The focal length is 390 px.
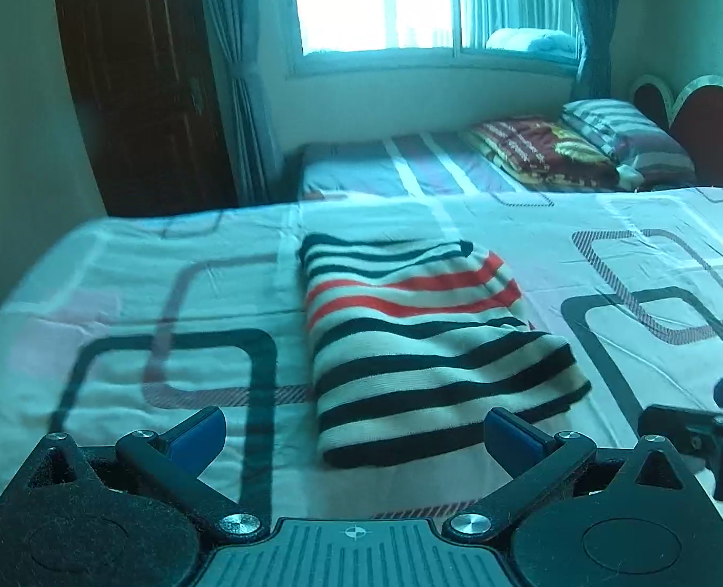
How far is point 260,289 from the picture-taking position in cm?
47.0

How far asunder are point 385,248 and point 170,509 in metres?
0.442

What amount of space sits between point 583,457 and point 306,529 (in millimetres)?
69

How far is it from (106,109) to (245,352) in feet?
6.643

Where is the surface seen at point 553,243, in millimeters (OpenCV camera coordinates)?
(284, -77, 529)

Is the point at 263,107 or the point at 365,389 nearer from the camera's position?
the point at 365,389

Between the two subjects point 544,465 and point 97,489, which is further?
point 544,465

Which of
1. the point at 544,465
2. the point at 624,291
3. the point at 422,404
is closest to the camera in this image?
the point at 544,465

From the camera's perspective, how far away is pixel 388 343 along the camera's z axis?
32.1cm

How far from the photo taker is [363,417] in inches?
10.87

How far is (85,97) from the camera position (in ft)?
5.001

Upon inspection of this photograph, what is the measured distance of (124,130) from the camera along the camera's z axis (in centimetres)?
169.4

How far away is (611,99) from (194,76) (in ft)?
7.085

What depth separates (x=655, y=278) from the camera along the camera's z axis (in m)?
0.453

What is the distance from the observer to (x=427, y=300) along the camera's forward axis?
1.267ft

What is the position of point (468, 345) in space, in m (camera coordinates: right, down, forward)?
(0.093, 0.044, 0.328)

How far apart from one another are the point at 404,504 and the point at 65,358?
1.350ft

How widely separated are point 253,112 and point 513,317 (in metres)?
1.692

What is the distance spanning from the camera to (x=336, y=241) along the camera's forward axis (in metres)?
0.494

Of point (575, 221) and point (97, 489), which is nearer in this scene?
point (97, 489)

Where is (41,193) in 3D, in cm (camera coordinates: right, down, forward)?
(-157.9, -52.7, 142.0)

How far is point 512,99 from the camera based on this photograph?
183.3cm

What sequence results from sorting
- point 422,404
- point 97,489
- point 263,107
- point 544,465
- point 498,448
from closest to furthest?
point 97,489 < point 544,465 < point 498,448 < point 422,404 < point 263,107
